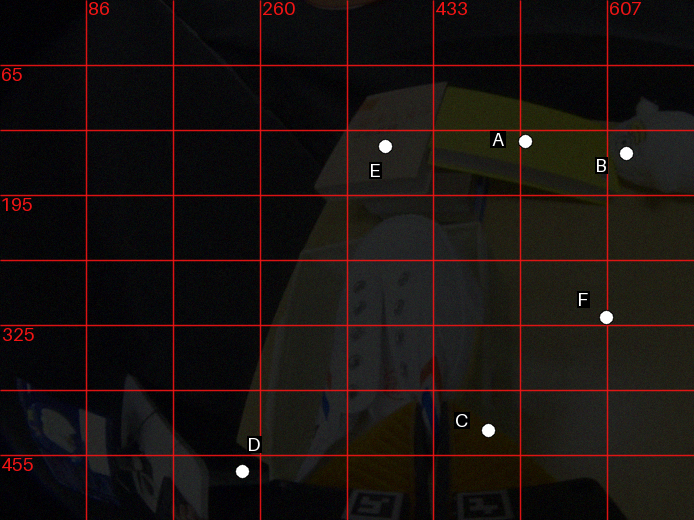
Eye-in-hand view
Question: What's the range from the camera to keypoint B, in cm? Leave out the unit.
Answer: 27.0

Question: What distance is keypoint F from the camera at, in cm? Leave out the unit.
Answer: 26.8

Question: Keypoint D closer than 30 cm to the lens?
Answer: nope

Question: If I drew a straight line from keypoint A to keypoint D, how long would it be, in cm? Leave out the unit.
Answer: 123.9

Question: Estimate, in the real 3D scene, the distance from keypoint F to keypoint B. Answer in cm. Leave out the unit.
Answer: 25.1

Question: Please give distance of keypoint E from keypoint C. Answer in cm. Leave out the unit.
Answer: 42.0

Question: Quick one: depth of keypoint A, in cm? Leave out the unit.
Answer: 34.0

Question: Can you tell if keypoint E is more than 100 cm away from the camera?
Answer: nope

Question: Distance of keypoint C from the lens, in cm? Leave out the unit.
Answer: 9.6

